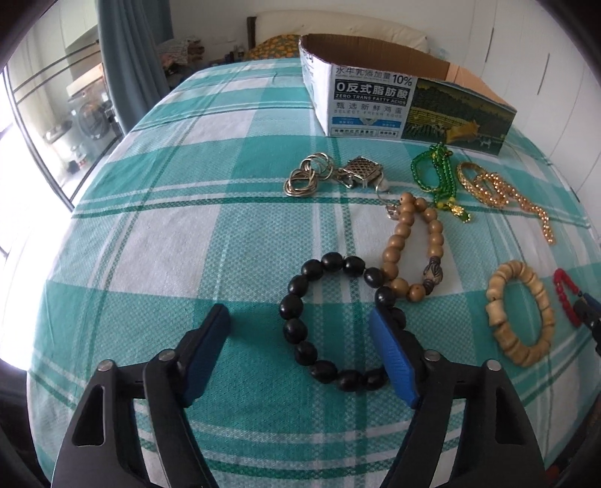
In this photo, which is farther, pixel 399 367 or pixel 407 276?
pixel 407 276

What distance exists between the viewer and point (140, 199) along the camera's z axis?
0.174 metres

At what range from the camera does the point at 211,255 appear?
5.60 inches

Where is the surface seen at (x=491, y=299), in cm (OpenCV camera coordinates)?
(13.3, 3.5, 11.5)

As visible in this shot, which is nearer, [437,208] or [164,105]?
[437,208]

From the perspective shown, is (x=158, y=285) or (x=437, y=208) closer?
(x=158, y=285)

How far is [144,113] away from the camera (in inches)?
44.80

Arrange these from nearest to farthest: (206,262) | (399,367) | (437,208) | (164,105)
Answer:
(399,367) < (206,262) < (437,208) < (164,105)

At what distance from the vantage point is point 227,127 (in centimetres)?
23.7

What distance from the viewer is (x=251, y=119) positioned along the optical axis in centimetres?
24.5

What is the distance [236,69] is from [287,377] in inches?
24.56

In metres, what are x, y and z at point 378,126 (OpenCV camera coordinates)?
(0.084, -0.128, 0.209)

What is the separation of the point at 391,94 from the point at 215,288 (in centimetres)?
22.8

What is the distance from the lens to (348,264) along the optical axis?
5.17 inches

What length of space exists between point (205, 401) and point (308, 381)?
0.055m

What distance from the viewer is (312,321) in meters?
0.120

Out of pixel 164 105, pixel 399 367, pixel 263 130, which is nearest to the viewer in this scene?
pixel 399 367

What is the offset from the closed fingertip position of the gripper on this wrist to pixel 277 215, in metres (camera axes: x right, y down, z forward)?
(-0.014, -0.058, 0.030)

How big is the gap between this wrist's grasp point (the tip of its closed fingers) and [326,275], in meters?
0.026

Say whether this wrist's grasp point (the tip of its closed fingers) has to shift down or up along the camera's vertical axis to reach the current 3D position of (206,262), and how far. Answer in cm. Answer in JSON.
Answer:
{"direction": "up", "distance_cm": 2.6}

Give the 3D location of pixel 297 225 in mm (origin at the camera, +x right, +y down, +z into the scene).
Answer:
(0, -16, 156)

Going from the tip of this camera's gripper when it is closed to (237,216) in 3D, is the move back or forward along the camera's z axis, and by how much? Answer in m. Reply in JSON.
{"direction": "forward", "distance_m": 0.029}

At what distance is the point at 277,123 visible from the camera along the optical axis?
9.32 inches

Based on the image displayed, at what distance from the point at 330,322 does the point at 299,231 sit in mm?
63

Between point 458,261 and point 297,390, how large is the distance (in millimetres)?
136

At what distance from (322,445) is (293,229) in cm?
13.1

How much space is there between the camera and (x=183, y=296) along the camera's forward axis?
126mm
